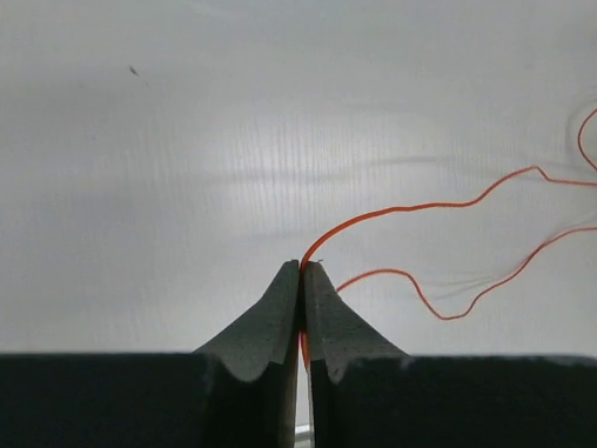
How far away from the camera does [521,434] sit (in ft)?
0.096

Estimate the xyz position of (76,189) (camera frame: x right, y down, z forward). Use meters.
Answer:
(-0.144, -0.022, 0.301)

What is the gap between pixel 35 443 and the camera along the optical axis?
3.0 cm

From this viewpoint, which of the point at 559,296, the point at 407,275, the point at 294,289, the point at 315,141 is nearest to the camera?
the point at 294,289

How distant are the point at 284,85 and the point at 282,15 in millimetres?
47

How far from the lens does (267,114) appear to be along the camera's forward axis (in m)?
0.321

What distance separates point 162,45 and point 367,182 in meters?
0.170

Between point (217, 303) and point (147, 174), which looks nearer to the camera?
point (147, 174)

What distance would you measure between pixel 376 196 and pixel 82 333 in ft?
0.750

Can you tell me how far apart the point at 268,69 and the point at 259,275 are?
14.5 centimetres

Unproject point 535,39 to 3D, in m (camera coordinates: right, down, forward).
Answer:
(0.189, -0.147, 0.359)

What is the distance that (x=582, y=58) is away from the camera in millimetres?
371

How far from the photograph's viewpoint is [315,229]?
341mm

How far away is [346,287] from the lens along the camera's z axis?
353 millimetres

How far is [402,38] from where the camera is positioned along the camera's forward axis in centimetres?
33.5

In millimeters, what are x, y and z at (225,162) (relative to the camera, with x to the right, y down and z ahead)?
(-51, -42, 319)

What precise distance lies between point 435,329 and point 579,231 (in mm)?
157

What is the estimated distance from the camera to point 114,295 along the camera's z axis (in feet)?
1.038

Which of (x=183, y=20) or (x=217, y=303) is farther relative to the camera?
(x=217, y=303)

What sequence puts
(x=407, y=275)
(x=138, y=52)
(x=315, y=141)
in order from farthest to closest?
(x=407, y=275) → (x=315, y=141) → (x=138, y=52)

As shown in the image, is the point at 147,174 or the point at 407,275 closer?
the point at 147,174

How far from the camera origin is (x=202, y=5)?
301 millimetres

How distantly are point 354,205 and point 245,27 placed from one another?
0.146 m
